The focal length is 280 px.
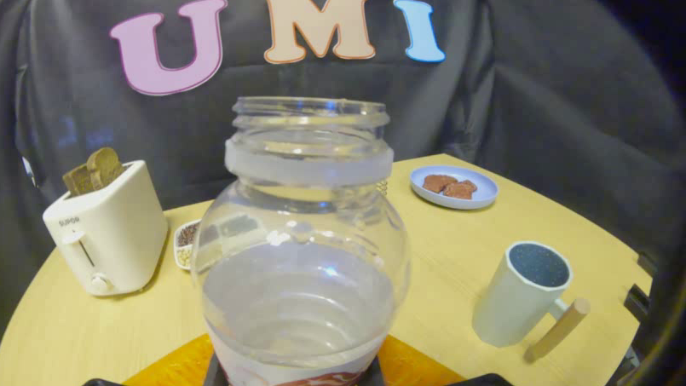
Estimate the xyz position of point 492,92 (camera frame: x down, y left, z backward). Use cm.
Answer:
(-44.7, -58.4, -88.9)

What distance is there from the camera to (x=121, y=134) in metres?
0.498

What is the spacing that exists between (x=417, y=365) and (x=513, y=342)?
215 mm

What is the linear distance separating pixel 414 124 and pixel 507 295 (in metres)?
0.741

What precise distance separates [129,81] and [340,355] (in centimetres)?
71.7

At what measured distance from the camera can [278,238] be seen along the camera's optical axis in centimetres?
6.5

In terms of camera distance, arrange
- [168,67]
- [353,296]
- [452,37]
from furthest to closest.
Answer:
[452,37] > [168,67] > [353,296]

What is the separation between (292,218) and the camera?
0.067 meters

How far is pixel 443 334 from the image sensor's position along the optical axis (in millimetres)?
254

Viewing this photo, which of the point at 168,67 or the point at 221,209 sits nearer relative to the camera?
the point at 221,209

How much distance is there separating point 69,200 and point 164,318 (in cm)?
21.5

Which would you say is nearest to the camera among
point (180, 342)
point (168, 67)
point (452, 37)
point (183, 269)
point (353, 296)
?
point (353, 296)

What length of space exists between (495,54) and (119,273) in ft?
4.173

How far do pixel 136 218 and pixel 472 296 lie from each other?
460 millimetres

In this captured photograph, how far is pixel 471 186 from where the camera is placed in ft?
1.965

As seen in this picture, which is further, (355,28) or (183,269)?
(355,28)

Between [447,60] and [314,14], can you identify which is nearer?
[314,14]

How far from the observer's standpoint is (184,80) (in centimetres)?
52.7

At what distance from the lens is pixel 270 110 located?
6.5cm

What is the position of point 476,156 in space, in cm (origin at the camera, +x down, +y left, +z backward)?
(-16.8, -50.8, -96.5)

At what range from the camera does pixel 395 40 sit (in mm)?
722

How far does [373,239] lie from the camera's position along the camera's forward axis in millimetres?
73

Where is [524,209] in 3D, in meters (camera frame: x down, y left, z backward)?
(0.027, -0.411, -0.531)
